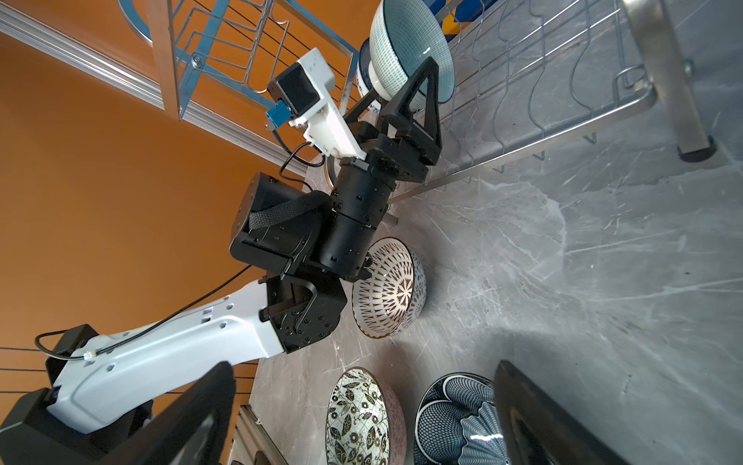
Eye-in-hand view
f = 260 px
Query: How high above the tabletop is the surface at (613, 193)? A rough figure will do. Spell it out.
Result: zero millimetres
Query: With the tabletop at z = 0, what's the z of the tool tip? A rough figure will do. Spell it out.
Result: one hundred ninety-eight millimetres
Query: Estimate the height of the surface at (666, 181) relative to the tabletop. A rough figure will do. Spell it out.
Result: zero millimetres
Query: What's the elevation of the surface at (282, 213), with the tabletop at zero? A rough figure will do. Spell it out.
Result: two hundred nine millimetres
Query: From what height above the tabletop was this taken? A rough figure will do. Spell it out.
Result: two hundred sixty-four millimetres
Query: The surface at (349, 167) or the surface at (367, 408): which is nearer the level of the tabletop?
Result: the surface at (367, 408)
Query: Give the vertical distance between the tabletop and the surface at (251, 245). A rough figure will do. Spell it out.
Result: two hundred twenty millimetres
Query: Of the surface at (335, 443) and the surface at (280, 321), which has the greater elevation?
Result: the surface at (280, 321)
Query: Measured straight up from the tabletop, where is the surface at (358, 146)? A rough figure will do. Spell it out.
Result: one hundred sixty-five millimetres
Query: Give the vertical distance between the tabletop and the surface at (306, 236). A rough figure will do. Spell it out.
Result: one hundred eighty-one millimetres
